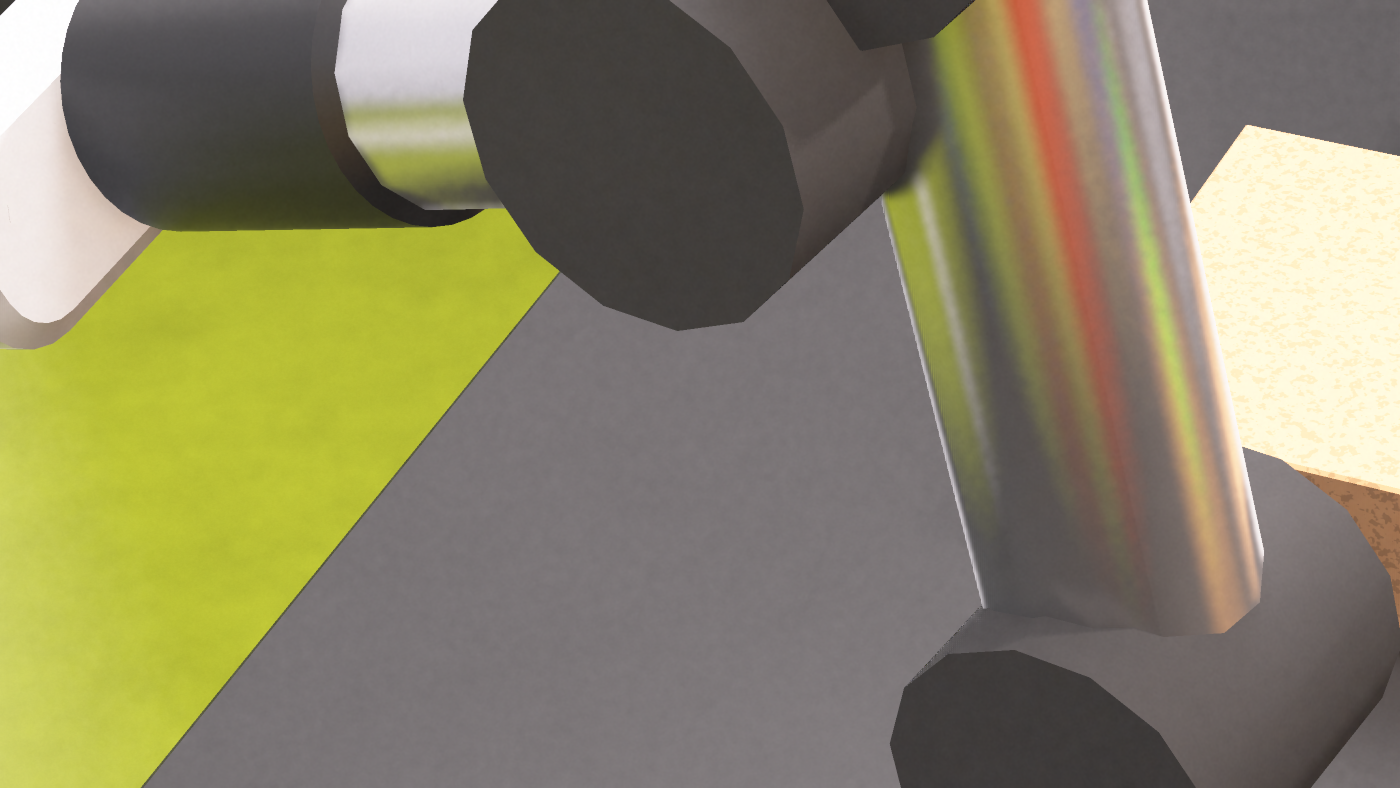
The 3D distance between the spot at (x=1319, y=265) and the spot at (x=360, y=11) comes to 13 inches.
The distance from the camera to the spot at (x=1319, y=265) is 37 inches.
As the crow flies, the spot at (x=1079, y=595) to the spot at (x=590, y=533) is 11 inches.
